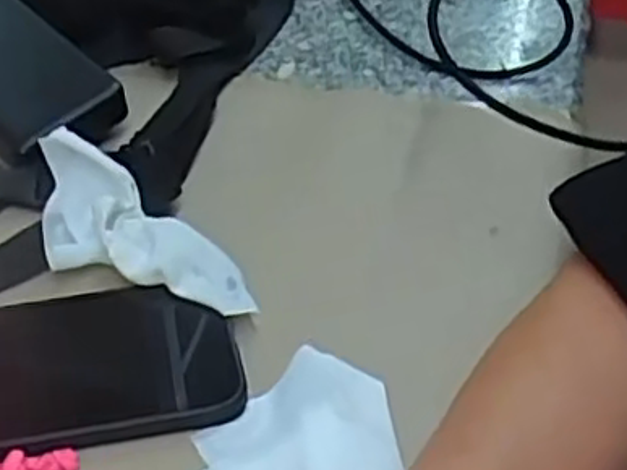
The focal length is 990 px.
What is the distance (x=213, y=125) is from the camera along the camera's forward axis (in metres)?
0.55

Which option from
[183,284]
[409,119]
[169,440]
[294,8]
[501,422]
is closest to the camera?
[501,422]

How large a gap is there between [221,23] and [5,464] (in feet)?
1.10

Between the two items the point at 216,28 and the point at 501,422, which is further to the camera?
the point at 216,28

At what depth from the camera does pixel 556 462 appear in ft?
1.06

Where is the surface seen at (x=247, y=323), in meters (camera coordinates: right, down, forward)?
(-0.029, 0.039, 0.435)

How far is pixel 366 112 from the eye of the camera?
57.2 cm

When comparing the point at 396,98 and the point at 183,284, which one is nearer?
the point at 183,284

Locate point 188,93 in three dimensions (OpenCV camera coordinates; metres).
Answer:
(-0.074, -0.084, 0.581)

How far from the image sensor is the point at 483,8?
26.16 inches

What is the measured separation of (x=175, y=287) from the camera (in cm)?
43.6

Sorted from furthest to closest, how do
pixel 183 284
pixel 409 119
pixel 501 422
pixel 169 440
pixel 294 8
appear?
1. pixel 294 8
2. pixel 409 119
3. pixel 183 284
4. pixel 169 440
5. pixel 501 422

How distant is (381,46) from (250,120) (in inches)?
4.72

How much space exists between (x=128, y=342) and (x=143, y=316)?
14 millimetres

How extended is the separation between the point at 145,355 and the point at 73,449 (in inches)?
3.05

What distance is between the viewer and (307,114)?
0.57 meters

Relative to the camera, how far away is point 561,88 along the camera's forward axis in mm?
594

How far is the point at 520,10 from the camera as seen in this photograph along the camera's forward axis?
0.66 meters

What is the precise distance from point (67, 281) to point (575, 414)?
0.776 feet

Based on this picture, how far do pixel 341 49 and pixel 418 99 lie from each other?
0.08 metres

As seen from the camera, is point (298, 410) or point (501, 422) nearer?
point (501, 422)

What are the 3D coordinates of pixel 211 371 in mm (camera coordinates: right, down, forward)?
(-47, 63, 456)

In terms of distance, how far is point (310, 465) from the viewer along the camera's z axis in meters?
0.37
